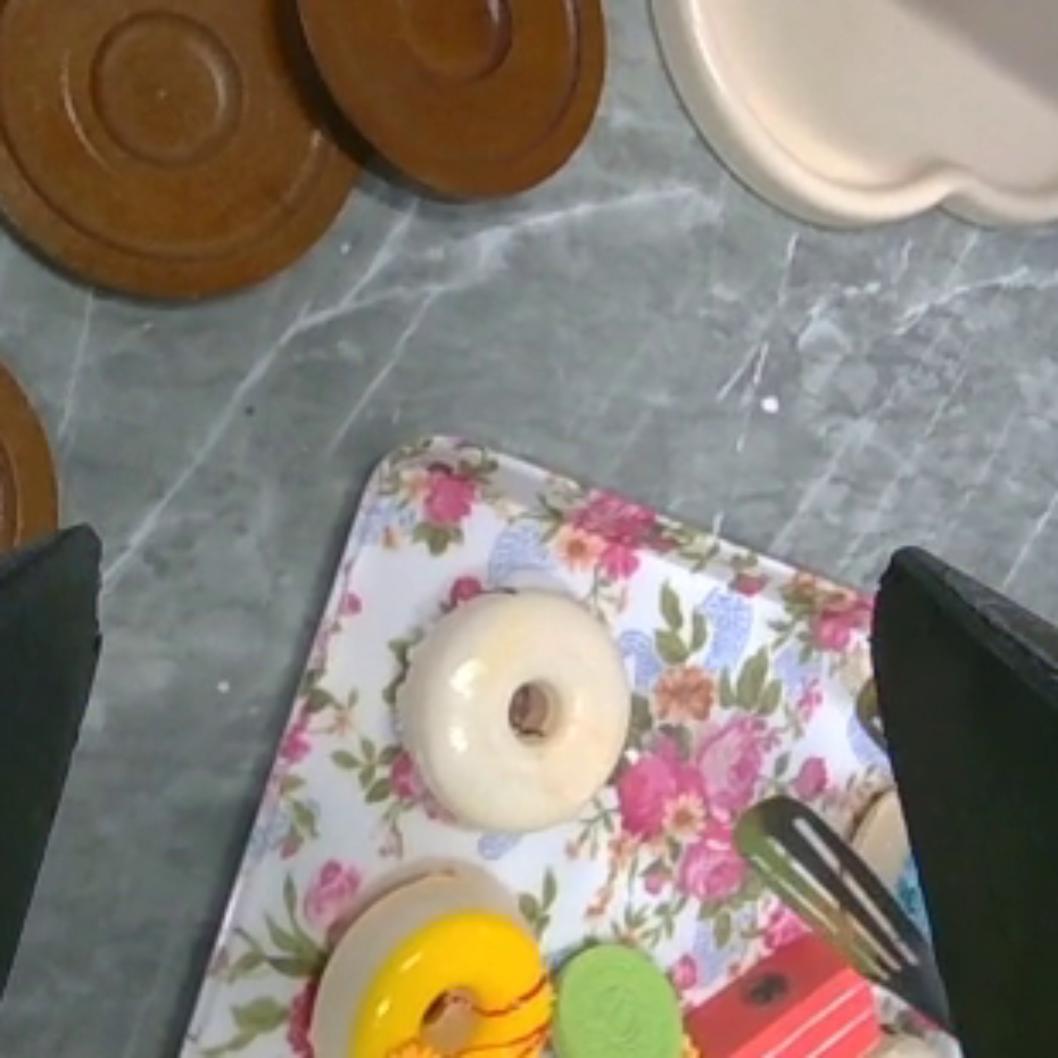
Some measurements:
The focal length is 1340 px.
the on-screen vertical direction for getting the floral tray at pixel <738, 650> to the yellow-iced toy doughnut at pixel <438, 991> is down
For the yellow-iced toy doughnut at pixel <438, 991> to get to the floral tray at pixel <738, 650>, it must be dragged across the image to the right.
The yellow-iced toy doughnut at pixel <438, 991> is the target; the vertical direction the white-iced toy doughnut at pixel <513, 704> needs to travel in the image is down.
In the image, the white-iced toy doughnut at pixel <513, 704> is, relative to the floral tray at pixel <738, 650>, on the left.
